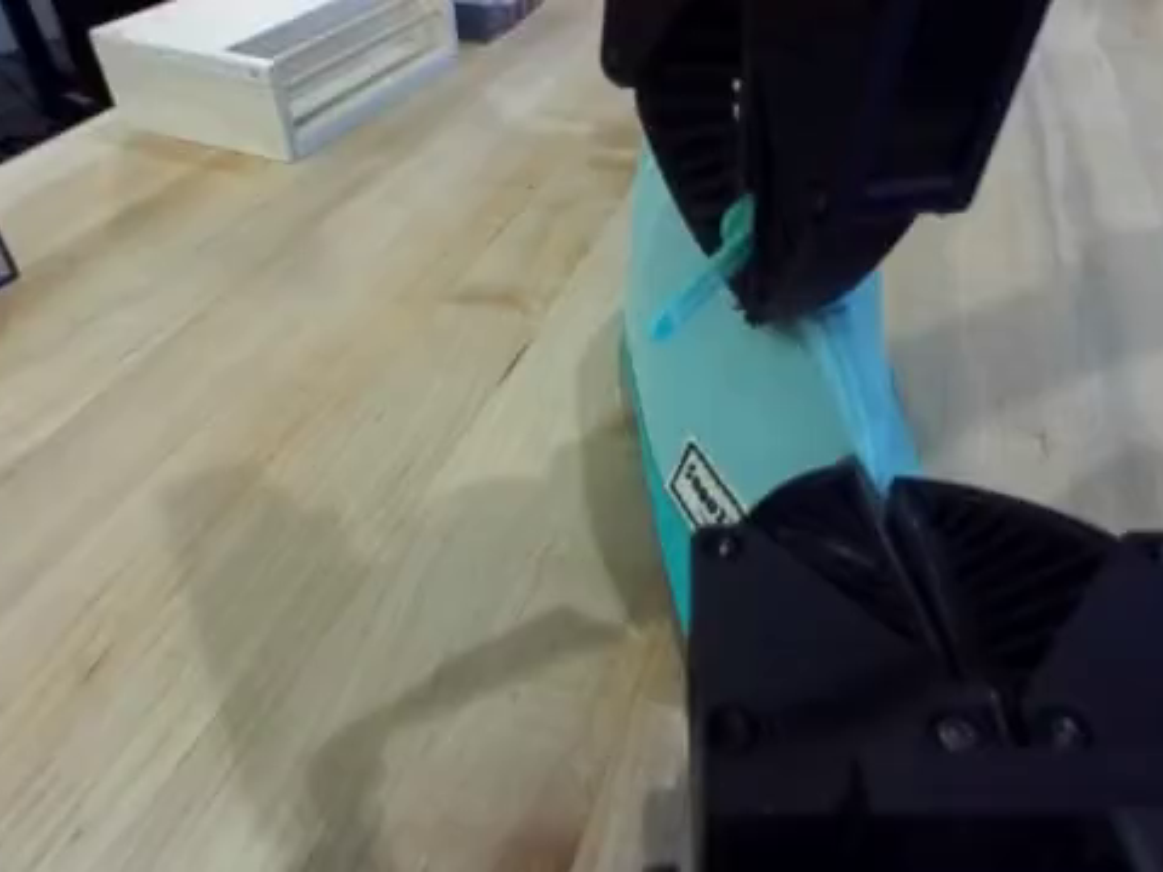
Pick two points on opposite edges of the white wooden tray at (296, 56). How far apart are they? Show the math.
Physical span ≈ 19.3 cm
Opposite edges: (107, 81), (422, 81)
Span in the image = 422 − 107 = 315 px
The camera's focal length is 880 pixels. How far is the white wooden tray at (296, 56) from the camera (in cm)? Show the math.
Depth = focal length × physical span / span in the image = 880 × 19.3 / 315 = 53.9 cm
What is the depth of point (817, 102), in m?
0.15
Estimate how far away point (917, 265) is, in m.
0.48
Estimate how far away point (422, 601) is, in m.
0.27
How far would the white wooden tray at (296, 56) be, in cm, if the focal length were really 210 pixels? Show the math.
Depth = focal length × physical span / span in the image = 210 × 19.3 / 315 = 12.9 cm
